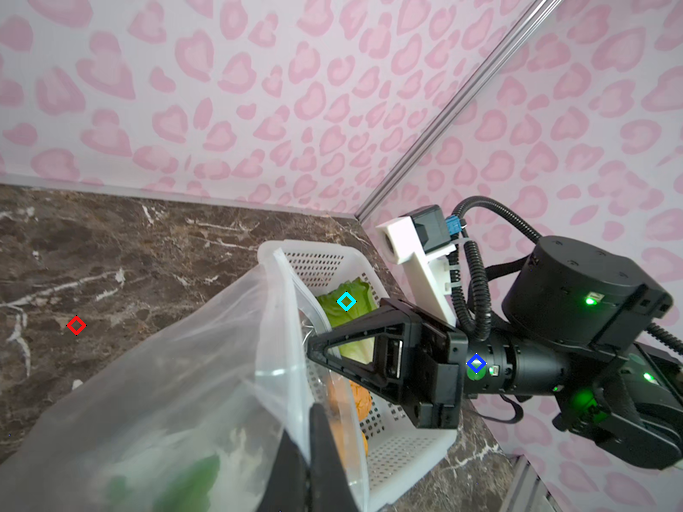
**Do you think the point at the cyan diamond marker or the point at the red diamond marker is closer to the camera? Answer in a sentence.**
Looking at the point at the cyan diamond marker and the point at the red diamond marker, the camera sits closer to the point at the red diamond marker.

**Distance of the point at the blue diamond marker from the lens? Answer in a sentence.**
The depth of the point at the blue diamond marker is 0.233 m.

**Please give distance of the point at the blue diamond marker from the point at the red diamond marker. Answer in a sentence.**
The straight-line distance between the point at the blue diamond marker and the point at the red diamond marker is 0.428 m.

